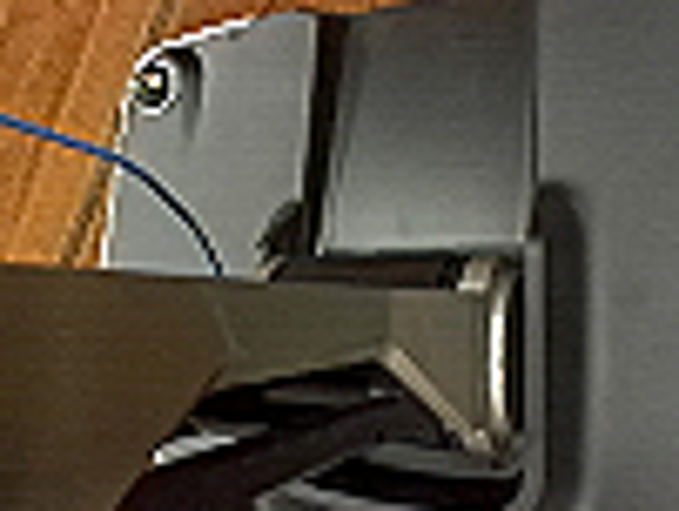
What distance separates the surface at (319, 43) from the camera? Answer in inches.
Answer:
The depth is 20.9 in.
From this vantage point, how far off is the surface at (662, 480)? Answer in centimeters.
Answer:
34.6 cm, roughly.
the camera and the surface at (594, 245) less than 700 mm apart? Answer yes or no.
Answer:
yes
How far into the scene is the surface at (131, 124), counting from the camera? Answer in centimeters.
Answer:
The surface at (131, 124) sits about 60.6 cm away.
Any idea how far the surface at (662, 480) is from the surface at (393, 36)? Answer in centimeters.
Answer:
Looks like 40.7 cm.
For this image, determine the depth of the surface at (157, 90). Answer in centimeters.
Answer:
It's 58.9 cm away.
